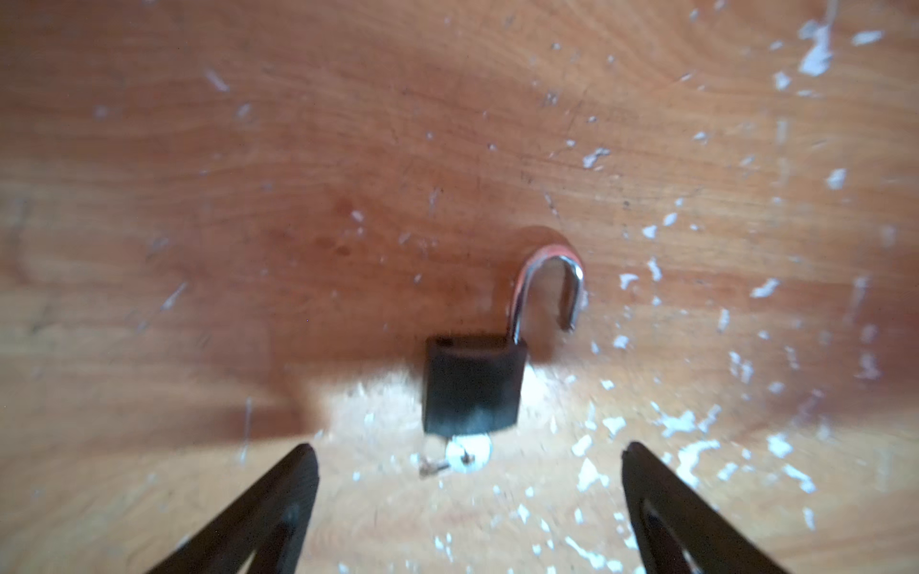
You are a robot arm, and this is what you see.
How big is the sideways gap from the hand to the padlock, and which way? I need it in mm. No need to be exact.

right by 3 millimeters

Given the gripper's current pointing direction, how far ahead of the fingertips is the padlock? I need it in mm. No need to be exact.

14 millimeters

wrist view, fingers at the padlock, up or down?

up

